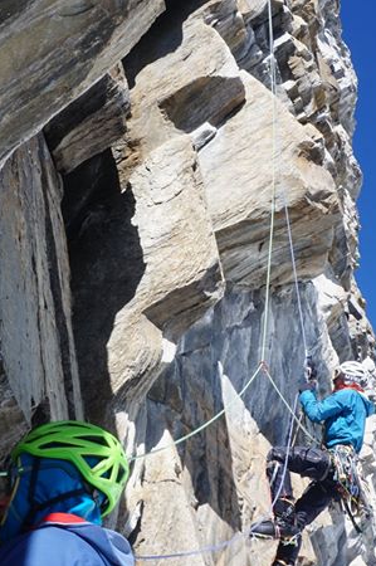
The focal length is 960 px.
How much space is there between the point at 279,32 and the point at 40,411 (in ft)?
39.8

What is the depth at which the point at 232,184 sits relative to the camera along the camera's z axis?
11669 millimetres

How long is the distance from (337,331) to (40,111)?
18666 millimetres

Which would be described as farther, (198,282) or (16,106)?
(198,282)

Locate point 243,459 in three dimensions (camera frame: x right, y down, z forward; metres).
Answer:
(0.74, 2.37, 12.85)

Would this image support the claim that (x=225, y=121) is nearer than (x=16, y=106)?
No

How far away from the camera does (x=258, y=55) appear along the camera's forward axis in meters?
15.8

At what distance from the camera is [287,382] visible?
16.1 metres

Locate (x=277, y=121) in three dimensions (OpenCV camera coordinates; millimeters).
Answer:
(1137, -2057, 12261)

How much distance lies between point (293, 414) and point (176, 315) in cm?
608

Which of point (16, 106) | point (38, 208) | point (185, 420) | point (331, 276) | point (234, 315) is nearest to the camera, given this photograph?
point (16, 106)

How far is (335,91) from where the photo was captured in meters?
23.6

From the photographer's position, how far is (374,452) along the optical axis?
27843 millimetres

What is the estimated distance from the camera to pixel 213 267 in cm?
957

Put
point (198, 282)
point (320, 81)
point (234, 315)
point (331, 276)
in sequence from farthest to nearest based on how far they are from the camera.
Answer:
point (331, 276), point (320, 81), point (234, 315), point (198, 282)

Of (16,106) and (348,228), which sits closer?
(16,106)

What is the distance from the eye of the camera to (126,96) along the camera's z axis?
8680 millimetres

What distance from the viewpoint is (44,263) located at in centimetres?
723

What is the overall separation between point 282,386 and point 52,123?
8386mm

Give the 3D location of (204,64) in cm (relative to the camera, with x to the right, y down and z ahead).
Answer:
(21, -275, 1214)

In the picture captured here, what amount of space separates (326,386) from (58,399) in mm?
13420

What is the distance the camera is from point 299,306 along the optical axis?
16.7 m

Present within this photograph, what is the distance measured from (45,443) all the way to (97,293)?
16.4 ft
